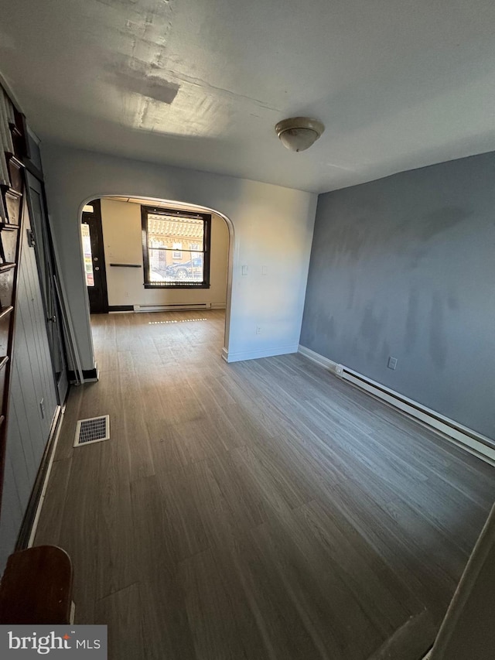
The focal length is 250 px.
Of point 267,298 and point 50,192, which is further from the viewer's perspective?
point 267,298

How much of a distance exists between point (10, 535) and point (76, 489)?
503 mm

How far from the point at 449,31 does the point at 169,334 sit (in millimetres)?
4345

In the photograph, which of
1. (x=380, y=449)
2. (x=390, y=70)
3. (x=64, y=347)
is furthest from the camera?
(x=64, y=347)

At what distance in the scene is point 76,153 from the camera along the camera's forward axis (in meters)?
2.32

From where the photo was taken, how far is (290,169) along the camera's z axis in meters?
2.55

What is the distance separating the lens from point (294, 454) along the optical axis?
2002 mm

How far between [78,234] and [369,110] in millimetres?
2593

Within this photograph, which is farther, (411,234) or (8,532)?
(411,234)

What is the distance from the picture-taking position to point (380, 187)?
2.71 m

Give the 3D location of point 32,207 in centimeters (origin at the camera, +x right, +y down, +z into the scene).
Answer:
(-168, -95, 199)

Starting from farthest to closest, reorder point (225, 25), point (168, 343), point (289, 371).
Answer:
point (168, 343) > point (289, 371) > point (225, 25)

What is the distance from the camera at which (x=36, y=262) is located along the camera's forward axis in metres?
2.03

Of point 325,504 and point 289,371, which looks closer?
point 325,504

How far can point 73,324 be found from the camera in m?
2.67

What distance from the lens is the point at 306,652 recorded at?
1.01 m

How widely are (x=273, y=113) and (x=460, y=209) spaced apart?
67.8 inches

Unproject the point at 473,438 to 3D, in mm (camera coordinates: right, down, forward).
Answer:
(1899, 909, 2139)

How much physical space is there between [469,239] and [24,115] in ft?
11.3

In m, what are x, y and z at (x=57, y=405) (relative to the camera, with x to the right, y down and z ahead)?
(-1.65, 0.66, 2.21)

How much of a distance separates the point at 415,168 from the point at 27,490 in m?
3.76

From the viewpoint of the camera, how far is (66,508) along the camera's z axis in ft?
4.85

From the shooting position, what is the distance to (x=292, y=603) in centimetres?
115
